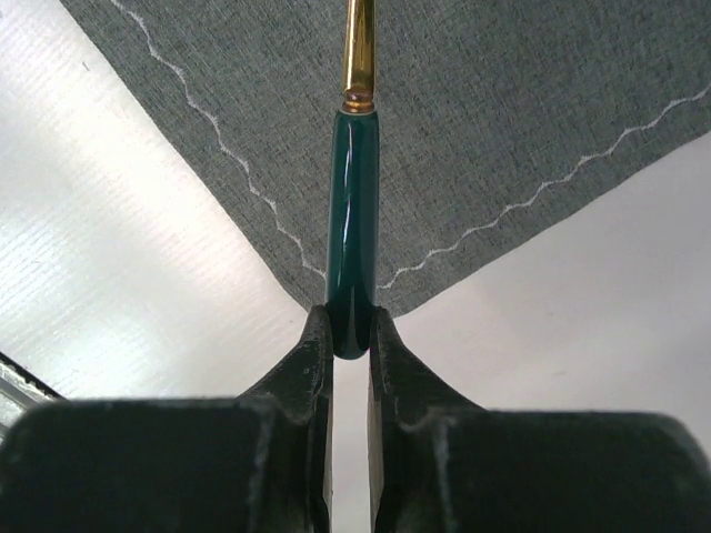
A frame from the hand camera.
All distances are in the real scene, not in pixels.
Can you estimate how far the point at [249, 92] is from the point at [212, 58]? Around 0.020 m
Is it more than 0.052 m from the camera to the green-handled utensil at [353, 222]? Yes
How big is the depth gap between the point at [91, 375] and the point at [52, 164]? Around 0.052 m
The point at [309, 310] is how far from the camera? Around 0.238 m
